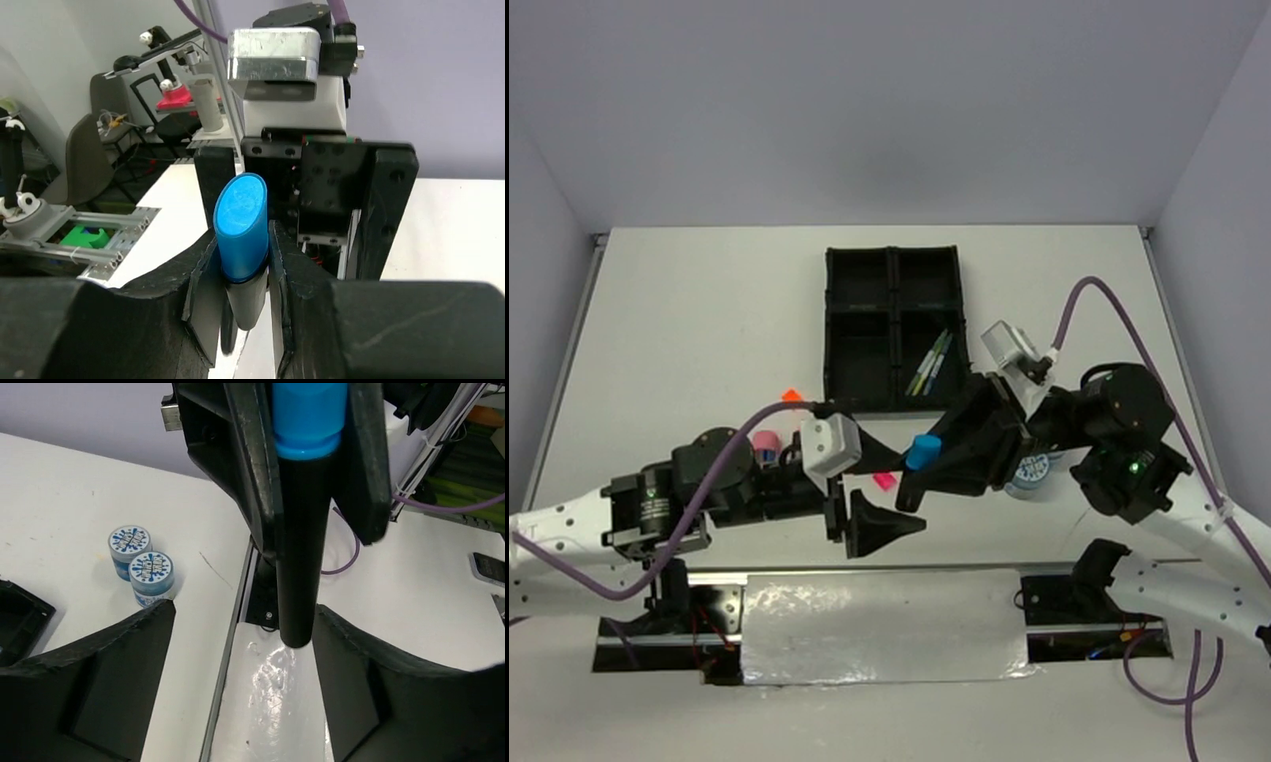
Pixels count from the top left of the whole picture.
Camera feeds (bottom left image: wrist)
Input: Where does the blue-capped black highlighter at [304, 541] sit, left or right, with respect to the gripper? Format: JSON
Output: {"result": "right"}
